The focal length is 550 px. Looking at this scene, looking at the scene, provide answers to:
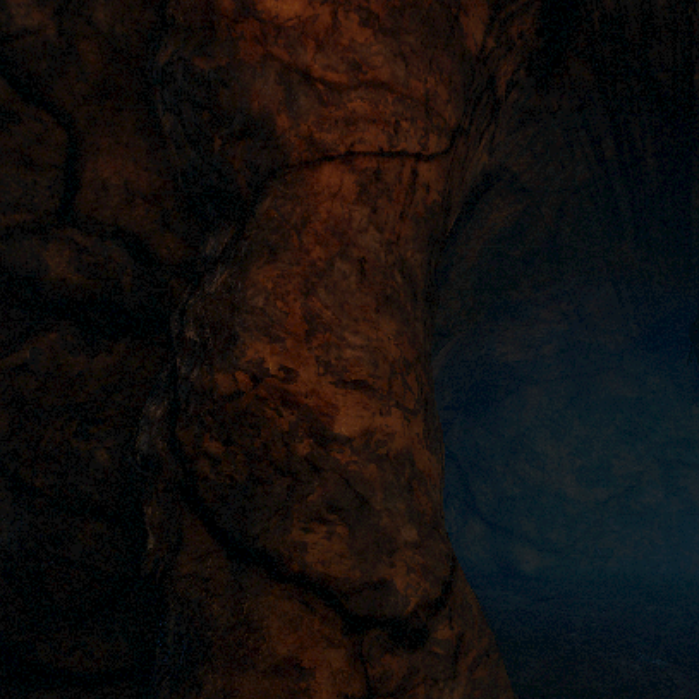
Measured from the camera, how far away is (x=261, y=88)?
3.01 meters

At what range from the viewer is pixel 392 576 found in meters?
2.42

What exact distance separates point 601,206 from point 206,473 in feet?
18.1

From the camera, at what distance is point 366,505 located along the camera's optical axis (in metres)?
2.57

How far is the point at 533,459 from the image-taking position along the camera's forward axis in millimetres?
11090

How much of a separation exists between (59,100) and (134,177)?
0.54 m

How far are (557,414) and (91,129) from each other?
9.79 m

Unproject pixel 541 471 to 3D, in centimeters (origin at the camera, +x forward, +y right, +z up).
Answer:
(1103, 409, -260)

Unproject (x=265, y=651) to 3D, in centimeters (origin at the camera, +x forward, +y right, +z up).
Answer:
(230, -35, -129)

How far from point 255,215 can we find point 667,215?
553cm

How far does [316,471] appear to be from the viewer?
8.55ft

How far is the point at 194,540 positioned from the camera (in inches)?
112

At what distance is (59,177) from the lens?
12.4 ft

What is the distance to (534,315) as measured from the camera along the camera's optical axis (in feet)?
28.3

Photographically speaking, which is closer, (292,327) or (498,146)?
(292,327)

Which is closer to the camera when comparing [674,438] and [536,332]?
[536,332]

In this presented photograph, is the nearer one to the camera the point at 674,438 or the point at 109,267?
the point at 109,267

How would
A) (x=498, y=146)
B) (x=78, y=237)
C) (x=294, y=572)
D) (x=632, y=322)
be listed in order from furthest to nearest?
(x=632, y=322) → (x=498, y=146) → (x=78, y=237) → (x=294, y=572)

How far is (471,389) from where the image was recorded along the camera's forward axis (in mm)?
10380

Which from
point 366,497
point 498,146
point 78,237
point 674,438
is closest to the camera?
point 366,497

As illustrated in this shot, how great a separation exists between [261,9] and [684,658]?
270 inches

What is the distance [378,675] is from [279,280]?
184 centimetres

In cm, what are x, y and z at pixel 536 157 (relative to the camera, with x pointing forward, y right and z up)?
(513, 178, 179)
